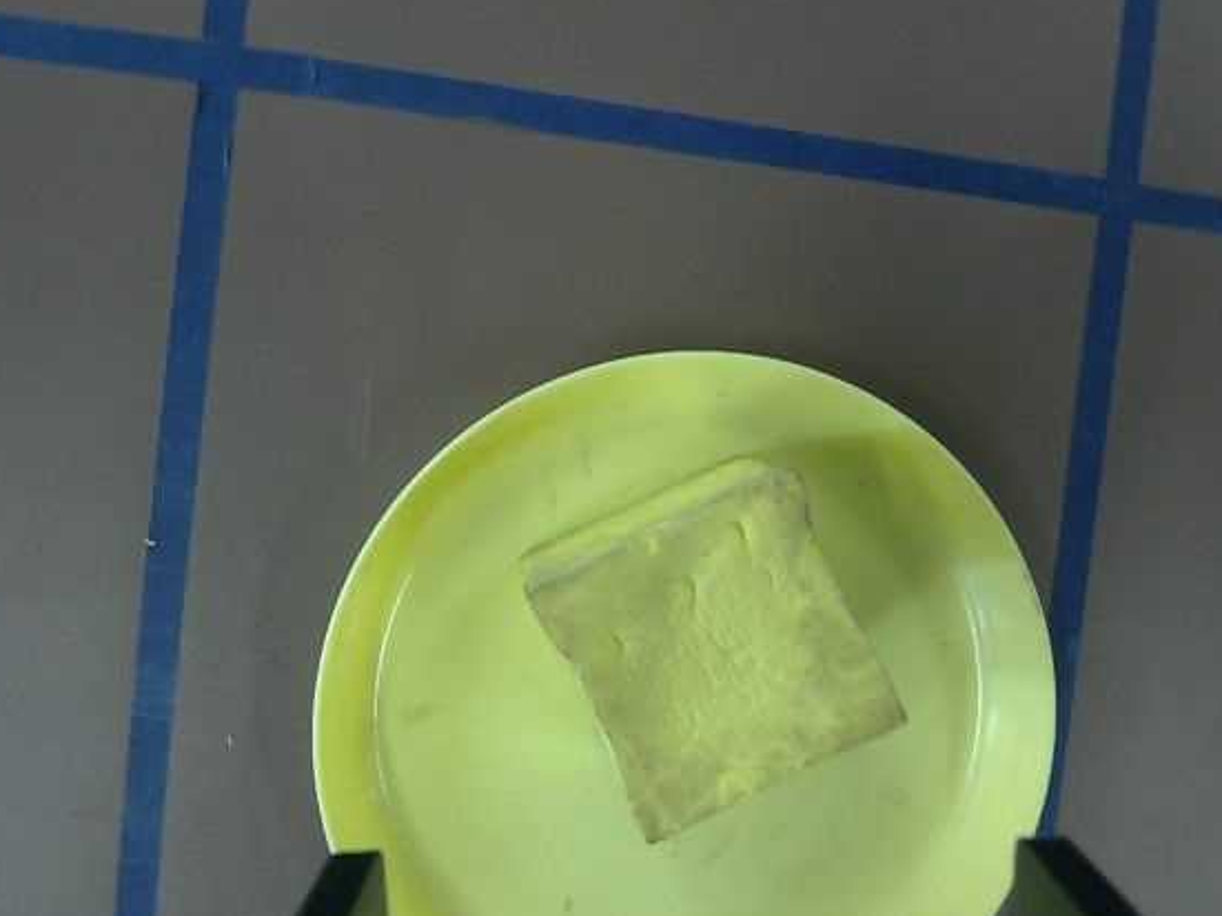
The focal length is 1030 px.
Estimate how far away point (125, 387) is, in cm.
25.0
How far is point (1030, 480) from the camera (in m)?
0.277
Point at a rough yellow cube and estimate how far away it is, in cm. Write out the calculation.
Location: (708, 648)
Edge pixels: (589, 702), (834, 582)
Size in pixels = √((834 − 589)² + (702 − 582)²) = 273 px
True size ≈ 5.6 cm
Distance = focal length × true size / size in pixels = 1030 × 5.6 / 273 = 21.1 cm
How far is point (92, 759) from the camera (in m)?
0.255
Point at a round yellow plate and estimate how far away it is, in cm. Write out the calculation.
Location: (433, 841)
Edge pixels: (318, 685), (1052, 685)
Size in pixels = 1052 − 318 = 734 px
True size ≈ 18.5 cm
Distance = focal length × true size / size in pixels = 1030 × 18.5 / 734 = 26.0 cm
